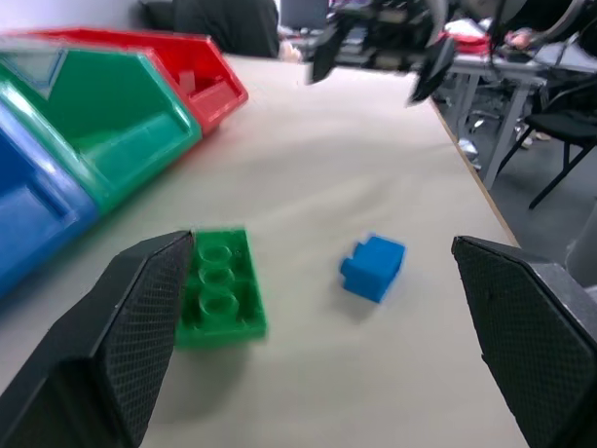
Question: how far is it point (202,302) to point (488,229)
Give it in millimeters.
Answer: roughly 198 millimeters

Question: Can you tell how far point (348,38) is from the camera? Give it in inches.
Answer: That's 12.6 inches.

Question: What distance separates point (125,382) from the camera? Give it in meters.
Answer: It's roughly 0.062 meters from the lens.

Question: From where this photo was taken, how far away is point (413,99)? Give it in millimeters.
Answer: I'd estimate 285 millimeters.

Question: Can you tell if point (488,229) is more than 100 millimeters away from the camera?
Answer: yes

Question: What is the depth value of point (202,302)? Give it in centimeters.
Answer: I'd estimate 14.3 centimeters.

